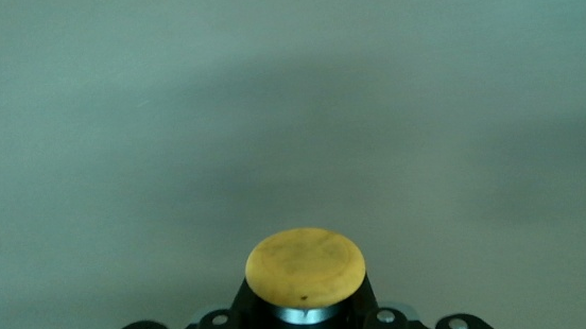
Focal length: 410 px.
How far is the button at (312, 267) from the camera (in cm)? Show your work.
Real size ≈ 4.0 cm
Edge pixels: (245, 267), (365, 267)
Size in pixels = 365 - 245 = 120 px
Depth = focal length · real size / size in pixels = 410 · 4.0 / 120 = 13.7 cm
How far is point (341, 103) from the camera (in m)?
0.319
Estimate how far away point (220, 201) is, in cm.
35.5
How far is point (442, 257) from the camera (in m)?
0.335
